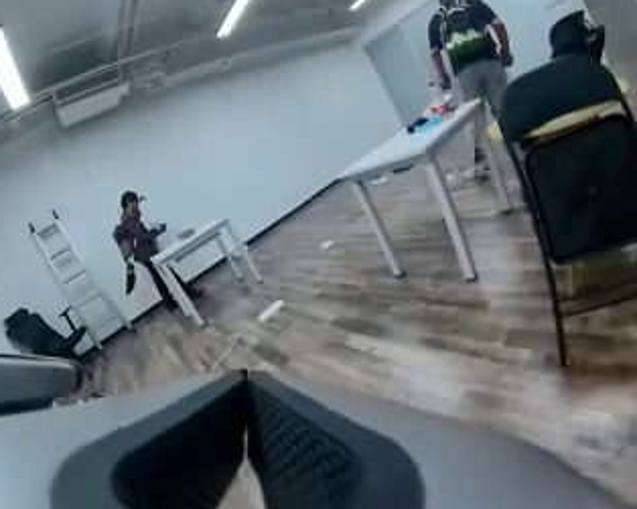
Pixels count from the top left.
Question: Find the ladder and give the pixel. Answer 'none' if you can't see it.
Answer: (61, 270)

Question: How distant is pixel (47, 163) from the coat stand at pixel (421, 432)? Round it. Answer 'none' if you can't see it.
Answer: none

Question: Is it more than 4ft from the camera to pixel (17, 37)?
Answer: yes

